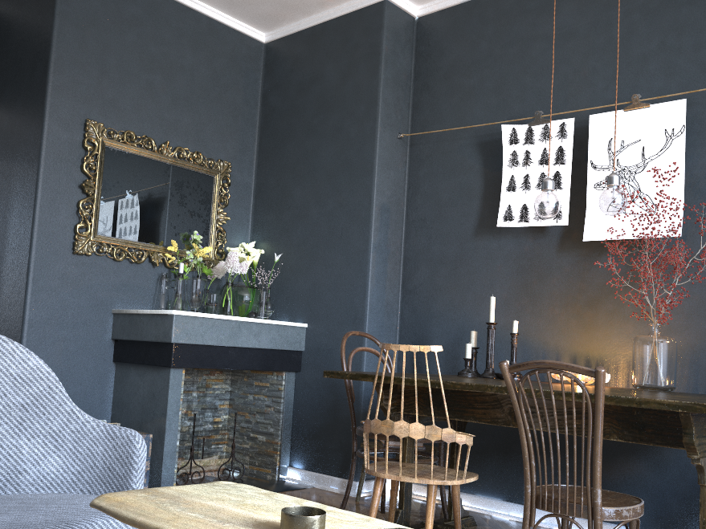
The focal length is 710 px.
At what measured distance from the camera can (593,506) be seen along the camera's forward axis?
2.05 meters

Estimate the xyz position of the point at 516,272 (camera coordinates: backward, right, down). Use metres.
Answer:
(-3.88, 0.88, 0.04)

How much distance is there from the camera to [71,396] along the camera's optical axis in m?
3.90

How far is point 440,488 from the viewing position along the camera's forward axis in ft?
11.0

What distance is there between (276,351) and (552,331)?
1.61 m

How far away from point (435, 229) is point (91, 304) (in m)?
2.04

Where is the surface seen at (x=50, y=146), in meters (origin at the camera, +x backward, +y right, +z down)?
(-3.88, -1.65, -0.64)

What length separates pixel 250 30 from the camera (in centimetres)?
498

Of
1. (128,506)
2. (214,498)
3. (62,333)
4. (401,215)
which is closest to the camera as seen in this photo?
(128,506)

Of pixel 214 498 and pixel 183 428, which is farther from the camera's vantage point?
pixel 183 428

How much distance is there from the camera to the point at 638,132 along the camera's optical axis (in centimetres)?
345

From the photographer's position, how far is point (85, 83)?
13.3ft

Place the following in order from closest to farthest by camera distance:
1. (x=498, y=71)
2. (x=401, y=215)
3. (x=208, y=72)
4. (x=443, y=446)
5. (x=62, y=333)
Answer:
(x=443, y=446) < (x=62, y=333) < (x=498, y=71) < (x=401, y=215) < (x=208, y=72)

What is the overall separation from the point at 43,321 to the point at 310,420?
1632 millimetres

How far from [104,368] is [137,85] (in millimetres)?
1696

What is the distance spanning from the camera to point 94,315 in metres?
4.02

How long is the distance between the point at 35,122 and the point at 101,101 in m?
0.39

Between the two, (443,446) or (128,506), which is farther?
(443,446)

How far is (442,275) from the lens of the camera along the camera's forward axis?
4189mm

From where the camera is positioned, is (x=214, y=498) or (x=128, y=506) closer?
(x=128, y=506)

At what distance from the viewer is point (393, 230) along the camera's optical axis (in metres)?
4.34

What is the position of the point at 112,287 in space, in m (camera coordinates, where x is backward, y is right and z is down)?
(-4.12, -1.40, 0.14)

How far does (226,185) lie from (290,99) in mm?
724
